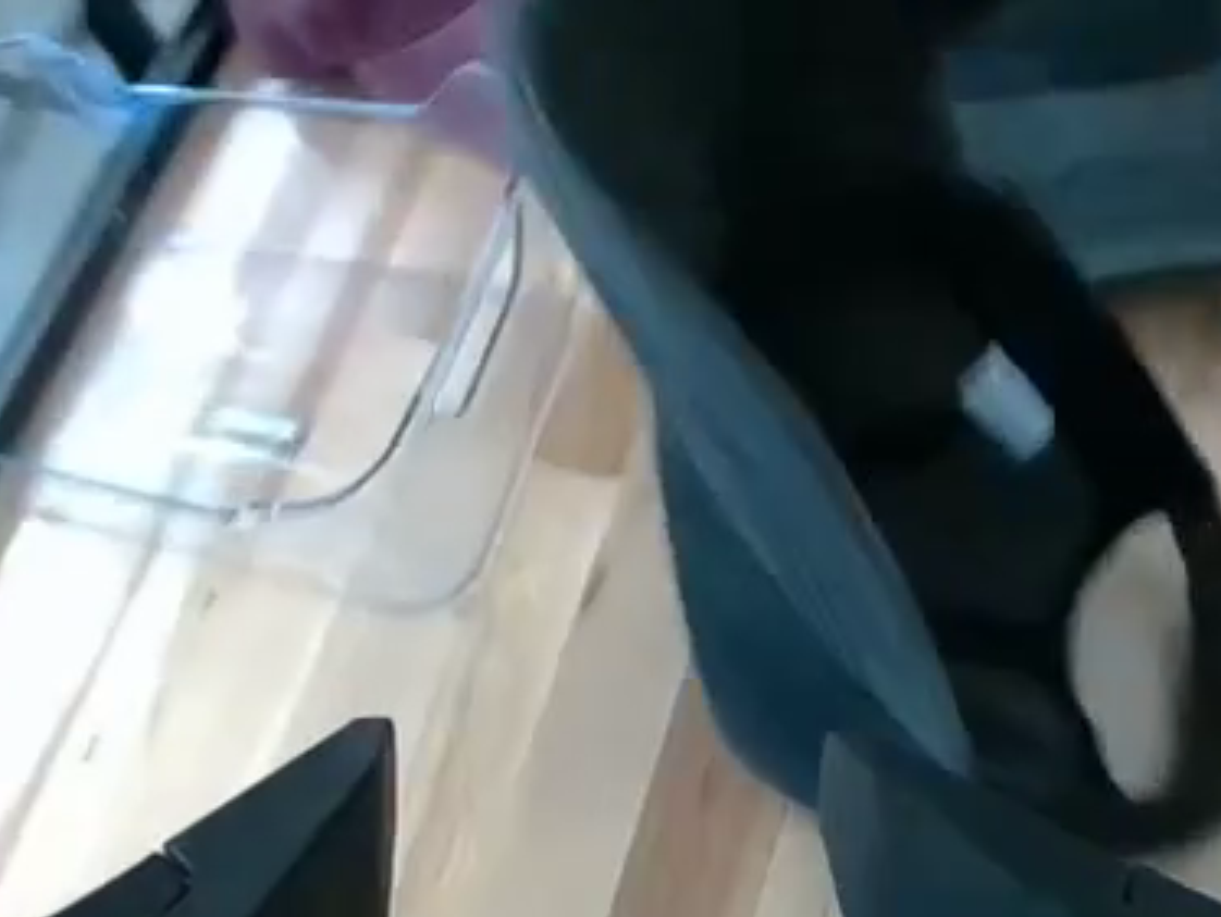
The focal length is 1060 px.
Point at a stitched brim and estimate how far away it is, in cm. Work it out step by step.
Pixel: (1160, 168)
Endpoints: (1125, 86), (1162, 275)
Span in pixels = √((1162 − 1125)² + (275 − 86)²) = 193 px
Real span ≈ 6.6 cm
Distance from the camera = focal length × real span ÷ span in pixels = 1060 × 6.6 ÷ 193 = 36.2 cm
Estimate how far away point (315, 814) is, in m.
0.08
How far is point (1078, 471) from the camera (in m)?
0.32
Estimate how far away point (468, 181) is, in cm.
46.8
